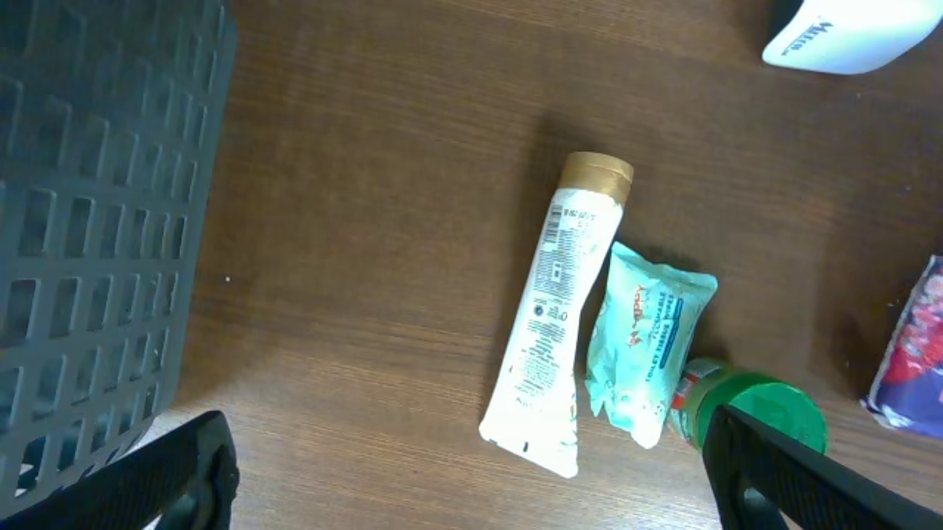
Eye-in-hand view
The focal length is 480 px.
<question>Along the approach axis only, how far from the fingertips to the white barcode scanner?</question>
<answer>11.3 inches</answer>
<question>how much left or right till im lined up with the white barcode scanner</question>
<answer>9.8 inches right</answer>
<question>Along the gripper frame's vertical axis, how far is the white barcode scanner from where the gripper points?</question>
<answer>2.8 inches up</answer>
